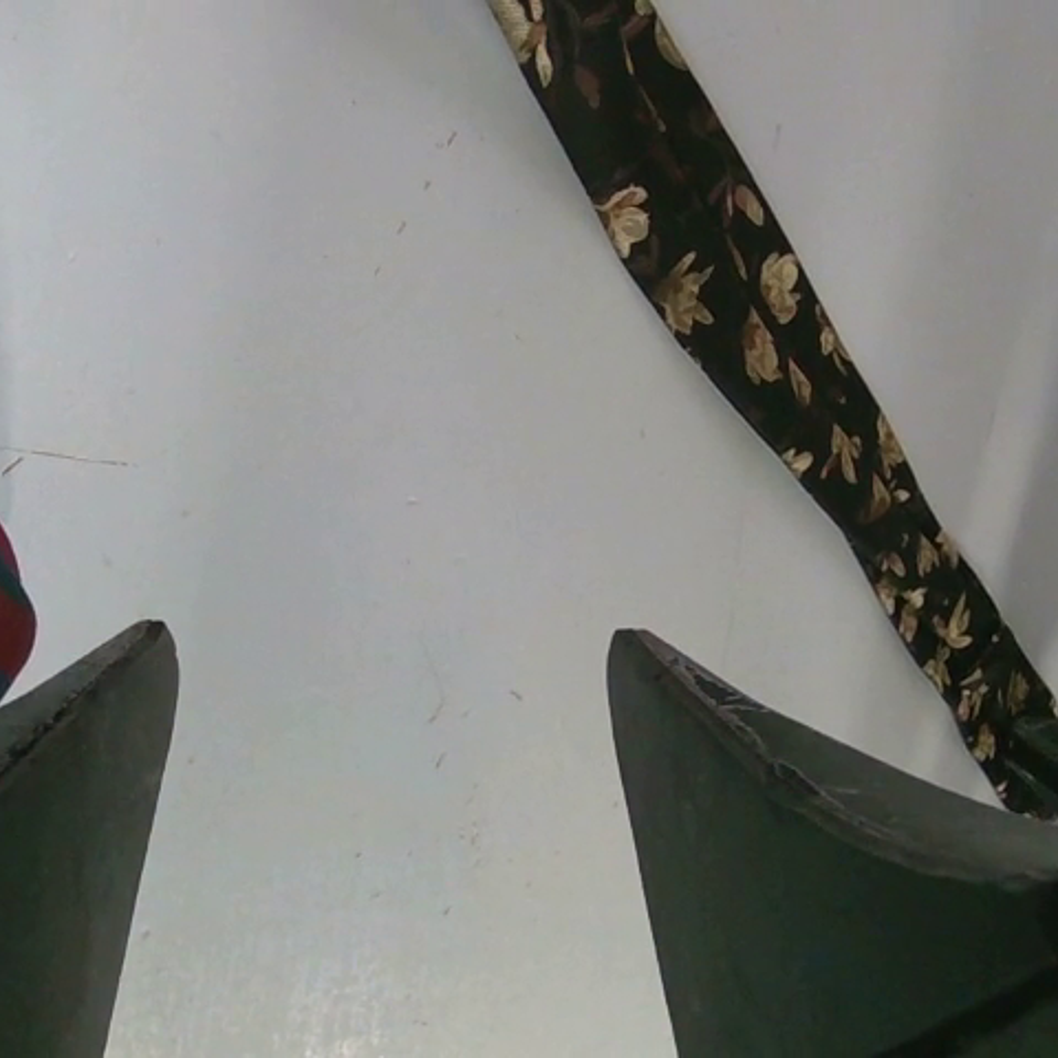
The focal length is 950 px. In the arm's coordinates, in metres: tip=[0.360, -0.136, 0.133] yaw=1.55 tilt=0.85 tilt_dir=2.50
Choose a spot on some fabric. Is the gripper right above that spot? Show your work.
Fabric: at (686, 219)
Spot straight below the gripper: (125, 511)
Offset right in the picture ≈ 0.194 m
Offset up in the picture ≈ 0.084 m
Picture right, in the arm's axes = (cos(yaw), sin(yaw)) = (cos(1.55), sin(1.55)) = (0.021, 1.000)
Picture up, in the arm's axes = (-sin(yaw), cos(yaw)) = (-1.000, 0.021)
Move = offset right × picture right + offset up × picture up = 0.194 × (0.021, 1.000) + 0.084 × (-1.000, 0.021) = (-0.080, 0.196) m
Goal = tip + move = (0.360, -0.136) + (-0.080, 0.196) = (0.280, 0.060) m
Length of the move = √((-0.080)² + 0.196²) = 0.212 m
Lined up (within 0.02 m)? 0.212 ≥ 0.02, so no
